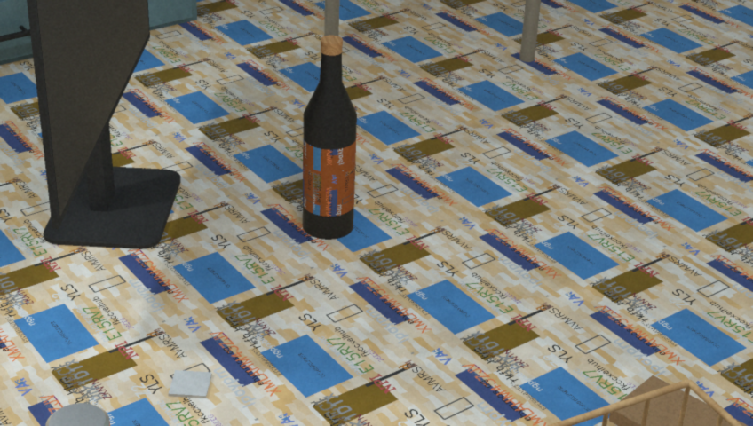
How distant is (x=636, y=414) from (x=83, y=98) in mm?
813

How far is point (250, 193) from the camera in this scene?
1987 mm

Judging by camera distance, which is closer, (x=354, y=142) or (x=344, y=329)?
(x=344, y=329)

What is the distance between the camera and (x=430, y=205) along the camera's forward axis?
1.975 meters

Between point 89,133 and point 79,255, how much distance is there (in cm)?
19.3

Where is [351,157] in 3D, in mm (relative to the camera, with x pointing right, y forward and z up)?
(-36, 1829, 79)

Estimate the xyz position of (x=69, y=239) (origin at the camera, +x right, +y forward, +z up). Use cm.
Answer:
(-43.9, 183.9, -3.8)

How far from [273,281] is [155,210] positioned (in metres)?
0.247

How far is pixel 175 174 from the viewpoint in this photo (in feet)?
6.586

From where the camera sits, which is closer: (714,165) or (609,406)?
(609,406)

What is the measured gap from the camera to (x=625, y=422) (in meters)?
1.538

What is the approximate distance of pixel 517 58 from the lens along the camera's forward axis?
2.453 meters

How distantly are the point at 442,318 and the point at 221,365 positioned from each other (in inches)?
12.09

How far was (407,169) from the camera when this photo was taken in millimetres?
2067

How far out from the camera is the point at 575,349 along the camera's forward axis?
1.678 meters

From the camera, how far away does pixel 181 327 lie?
168.5 centimetres

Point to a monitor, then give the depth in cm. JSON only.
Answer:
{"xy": [76, 124], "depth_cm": 166.3}

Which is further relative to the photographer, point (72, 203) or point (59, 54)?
point (72, 203)
